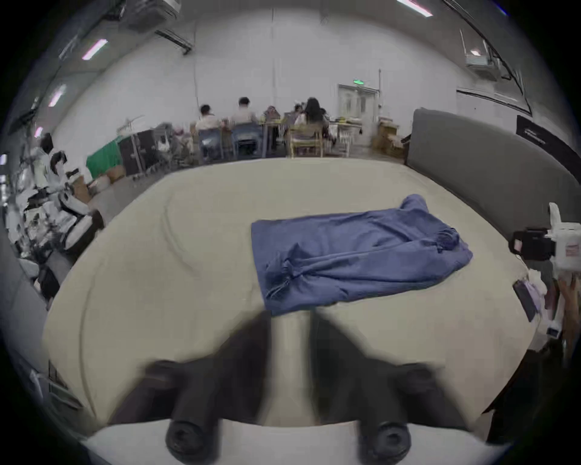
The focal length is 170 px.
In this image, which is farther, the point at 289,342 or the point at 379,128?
the point at 379,128

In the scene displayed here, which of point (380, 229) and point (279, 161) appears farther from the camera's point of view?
point (279, 161)

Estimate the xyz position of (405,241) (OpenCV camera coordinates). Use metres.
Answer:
(0.322, 0.024, 0.415)

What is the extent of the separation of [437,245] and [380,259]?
204 millimetres

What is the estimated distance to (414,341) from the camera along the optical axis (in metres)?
0.204

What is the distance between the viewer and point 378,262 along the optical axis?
1.079 ft

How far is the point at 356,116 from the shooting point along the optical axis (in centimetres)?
495.9

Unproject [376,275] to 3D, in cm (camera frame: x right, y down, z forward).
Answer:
(17.0, 8.4, 30.6)

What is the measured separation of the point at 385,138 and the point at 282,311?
6.086m

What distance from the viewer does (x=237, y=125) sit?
2.447m

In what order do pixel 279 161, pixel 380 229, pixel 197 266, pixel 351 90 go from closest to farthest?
pixel 197 266
pixel 380 229
pixel 279 161
pixel 351 90

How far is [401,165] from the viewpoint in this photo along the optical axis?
1.155 meters

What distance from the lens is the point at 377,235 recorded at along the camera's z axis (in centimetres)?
43.8

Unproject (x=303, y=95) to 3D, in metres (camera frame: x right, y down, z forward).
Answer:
(0.409, -4.427, 4.395)

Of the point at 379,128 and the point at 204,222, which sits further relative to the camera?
the point at 379,128

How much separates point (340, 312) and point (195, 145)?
4528 mm

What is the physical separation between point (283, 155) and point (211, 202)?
3393mm

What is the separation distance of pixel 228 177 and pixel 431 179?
1362 mm

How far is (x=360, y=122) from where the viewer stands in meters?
2.611

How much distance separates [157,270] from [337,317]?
433mm

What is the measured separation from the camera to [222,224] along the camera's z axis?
500mm

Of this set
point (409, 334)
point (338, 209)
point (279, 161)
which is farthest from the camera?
point (279, 161)

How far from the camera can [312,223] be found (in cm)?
48.9
